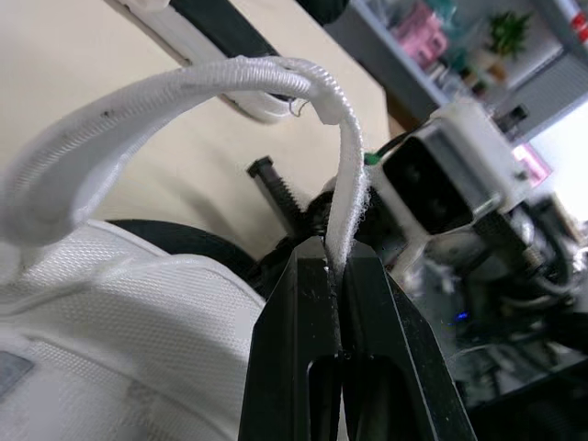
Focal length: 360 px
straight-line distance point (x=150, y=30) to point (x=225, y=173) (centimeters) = 13.3
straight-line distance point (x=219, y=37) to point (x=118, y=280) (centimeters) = 23.5
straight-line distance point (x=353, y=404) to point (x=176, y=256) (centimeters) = 8.8
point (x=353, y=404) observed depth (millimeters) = 63
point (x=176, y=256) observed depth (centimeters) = 13.1
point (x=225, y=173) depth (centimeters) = 23.9
